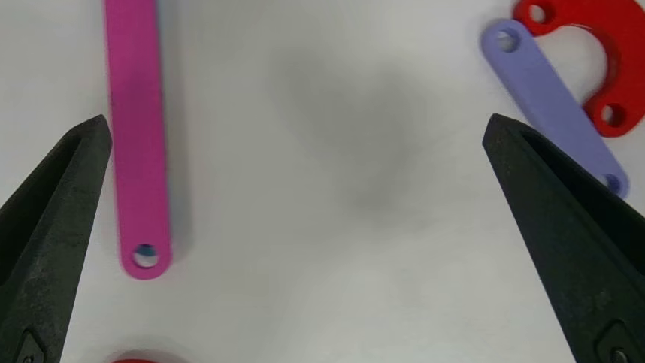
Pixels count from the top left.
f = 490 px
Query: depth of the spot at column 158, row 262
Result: The camera is 7.2 in from the spot at column 158, row 262.
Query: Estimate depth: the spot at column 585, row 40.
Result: Close to 8.4 in.
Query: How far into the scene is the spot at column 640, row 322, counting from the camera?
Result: Roughly 3.1 in.
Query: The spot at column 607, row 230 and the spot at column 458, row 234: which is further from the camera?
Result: The spot at column 458, row 234 is more distant.
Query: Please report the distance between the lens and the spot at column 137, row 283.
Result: About 7.5 in.
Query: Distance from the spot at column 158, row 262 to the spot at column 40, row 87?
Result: My estimate is 3.4 in.
